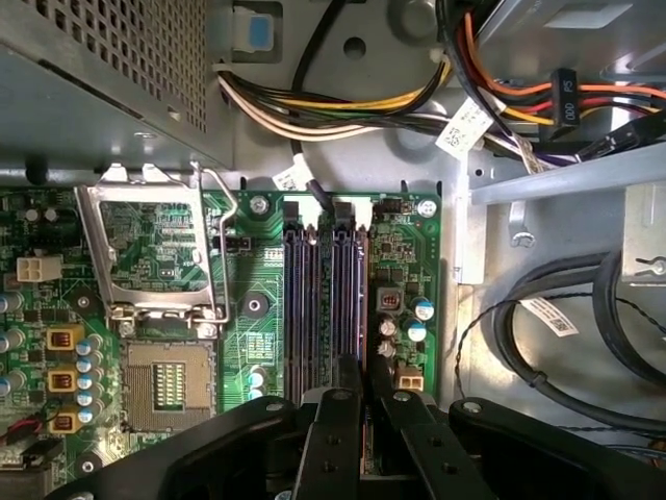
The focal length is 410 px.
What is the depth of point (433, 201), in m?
0.175
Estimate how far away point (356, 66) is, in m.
0.181
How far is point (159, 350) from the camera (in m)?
0.178
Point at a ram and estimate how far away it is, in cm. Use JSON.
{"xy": [361, 297], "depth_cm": 15.9}
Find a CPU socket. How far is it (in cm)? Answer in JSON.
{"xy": [156, 380], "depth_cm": 18.0}
